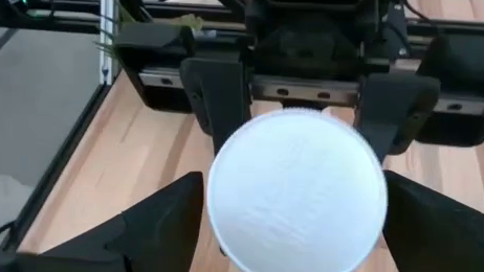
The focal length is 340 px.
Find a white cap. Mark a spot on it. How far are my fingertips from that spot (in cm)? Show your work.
Where the fingertips would meet: pixel (292, 186), depth ≈ 10.9 cm
White cap: pixel (298, 187), depth ≈ 8.4 cm
Ahead = object depth − fingertip depth = 8.4 − 10.9 = -2.5 cm
Right of the fingertips ≈ -0.1 cm
Down from the fingertips ≈ -0.4 cm
Total distance = √(ahead² + right² + down²) = √((-2.5)² + (-0.1)² + (-0.4)²) = 2.5 cm
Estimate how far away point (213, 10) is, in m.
0.533
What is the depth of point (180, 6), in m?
0.536
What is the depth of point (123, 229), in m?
0.067
